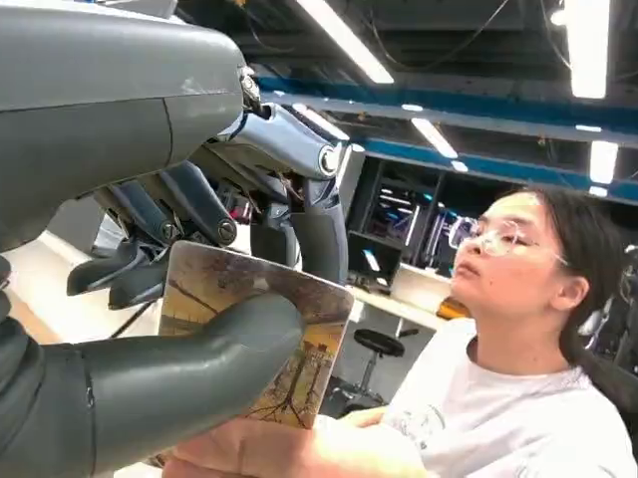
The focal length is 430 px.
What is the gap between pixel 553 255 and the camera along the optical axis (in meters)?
0.61

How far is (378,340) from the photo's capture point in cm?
255.8

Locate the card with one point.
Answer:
(319, 307)

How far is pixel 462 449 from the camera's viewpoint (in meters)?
0.60

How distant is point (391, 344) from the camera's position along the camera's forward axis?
8.320 feet

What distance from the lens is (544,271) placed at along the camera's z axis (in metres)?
0.61

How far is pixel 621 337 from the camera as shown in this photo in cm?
158.0

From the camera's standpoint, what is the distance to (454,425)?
634mm
